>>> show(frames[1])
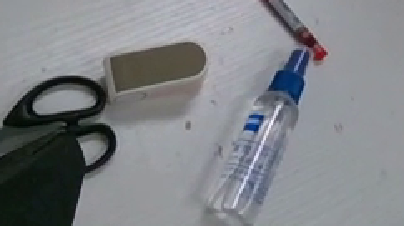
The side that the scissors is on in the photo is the left.
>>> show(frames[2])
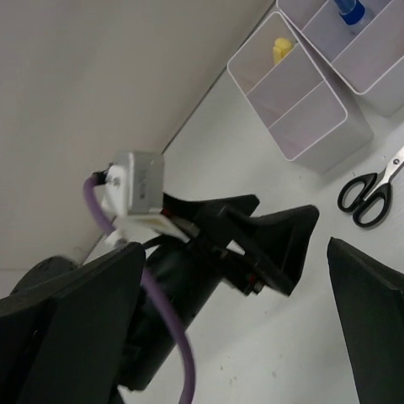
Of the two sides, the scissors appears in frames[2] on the right.
